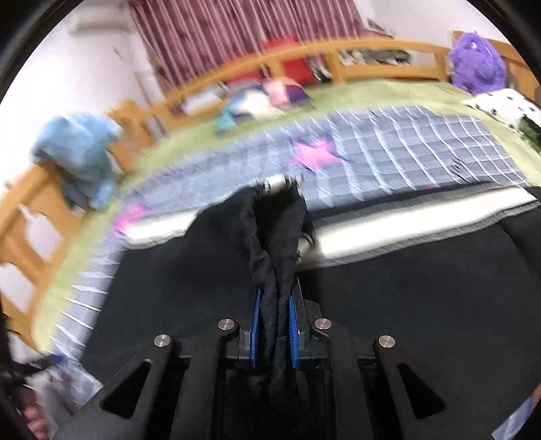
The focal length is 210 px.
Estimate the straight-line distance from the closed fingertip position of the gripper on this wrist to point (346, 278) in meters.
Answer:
0.068

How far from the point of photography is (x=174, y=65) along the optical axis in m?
1.619

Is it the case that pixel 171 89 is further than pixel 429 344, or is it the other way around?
pixel 171 89

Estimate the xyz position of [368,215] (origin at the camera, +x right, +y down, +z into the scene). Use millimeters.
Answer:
(93, -15, 191)

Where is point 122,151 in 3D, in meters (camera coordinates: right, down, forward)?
(-0.831, -0.438, 0.862)

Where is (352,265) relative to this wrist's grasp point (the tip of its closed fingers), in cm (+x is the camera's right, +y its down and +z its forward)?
(6.6, -0.7, 3.9)

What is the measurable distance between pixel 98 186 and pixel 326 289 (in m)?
0.942

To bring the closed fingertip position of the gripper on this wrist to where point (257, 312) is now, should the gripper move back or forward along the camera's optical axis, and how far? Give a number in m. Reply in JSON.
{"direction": "back", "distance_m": 0.038}

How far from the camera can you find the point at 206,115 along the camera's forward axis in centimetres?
95.6

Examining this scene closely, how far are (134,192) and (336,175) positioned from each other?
574 millimetres

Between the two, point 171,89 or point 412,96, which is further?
point 171,89

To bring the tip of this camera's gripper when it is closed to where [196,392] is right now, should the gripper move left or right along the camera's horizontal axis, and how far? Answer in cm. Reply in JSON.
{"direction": "left", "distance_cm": 2.3}

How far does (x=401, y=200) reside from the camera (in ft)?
0.608

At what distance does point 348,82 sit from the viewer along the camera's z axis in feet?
2.557

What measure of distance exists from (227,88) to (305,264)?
2050mm

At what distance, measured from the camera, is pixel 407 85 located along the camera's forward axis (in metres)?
0.644

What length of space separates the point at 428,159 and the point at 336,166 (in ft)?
0.549

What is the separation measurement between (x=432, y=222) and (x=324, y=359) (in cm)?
17.2

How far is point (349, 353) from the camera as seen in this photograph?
60 millimetres

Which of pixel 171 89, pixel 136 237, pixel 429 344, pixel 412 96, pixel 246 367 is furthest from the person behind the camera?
pixel 171 89

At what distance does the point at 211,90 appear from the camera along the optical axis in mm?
1619

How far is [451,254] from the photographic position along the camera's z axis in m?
0.134

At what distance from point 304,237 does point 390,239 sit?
81 mm

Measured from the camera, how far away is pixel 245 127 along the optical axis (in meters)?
0.648

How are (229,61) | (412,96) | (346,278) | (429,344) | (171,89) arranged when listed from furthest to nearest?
(171,89)
(229,61)
(412,96)
(346,278)
(429,344)

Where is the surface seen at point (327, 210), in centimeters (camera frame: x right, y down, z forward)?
(5.5, -2.1, 21.4)

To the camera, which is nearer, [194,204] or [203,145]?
[194,204]
